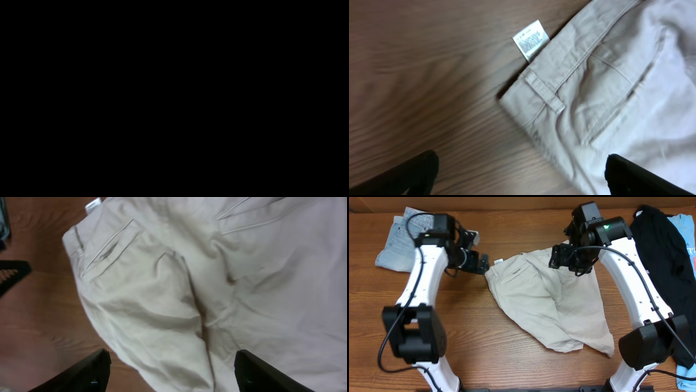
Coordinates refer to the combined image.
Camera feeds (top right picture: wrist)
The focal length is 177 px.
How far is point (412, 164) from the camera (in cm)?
7.5
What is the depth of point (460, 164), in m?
0.20
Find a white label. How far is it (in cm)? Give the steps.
Position in the image: (530, 39)
Edges: (519, 49), (546, 32)
Span in pixels = sqrt((546 - 519)**2 + (49 - 32)**2) = 32 px
True span ~ 3.8 cm
Depth = focal length * true span / span in pixels = 177 * 3.8 / 32 = 21.0 cm
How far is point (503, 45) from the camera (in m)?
0.20
